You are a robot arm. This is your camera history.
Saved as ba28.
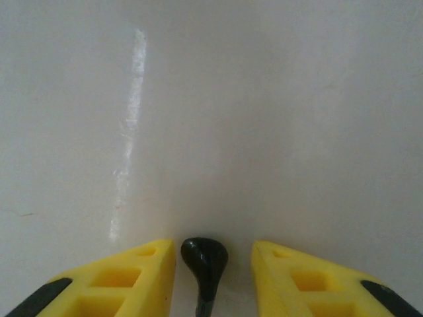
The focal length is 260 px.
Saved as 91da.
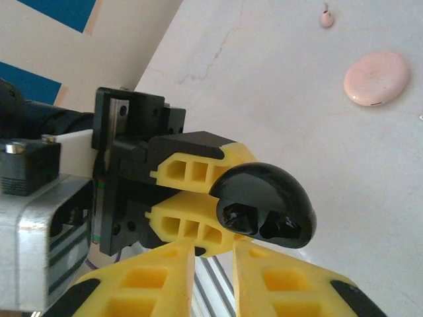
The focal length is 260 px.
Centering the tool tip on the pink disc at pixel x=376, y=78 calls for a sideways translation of 14.2cm right.
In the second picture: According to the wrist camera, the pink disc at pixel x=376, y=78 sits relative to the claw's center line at 3.4cm up.
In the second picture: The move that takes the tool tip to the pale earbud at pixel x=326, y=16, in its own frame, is 12.1cm right, 8.4cm up and 24.9cm forward.
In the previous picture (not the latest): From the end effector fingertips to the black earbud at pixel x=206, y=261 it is 1.0cm.
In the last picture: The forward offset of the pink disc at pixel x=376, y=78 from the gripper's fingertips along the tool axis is 16.3cm.
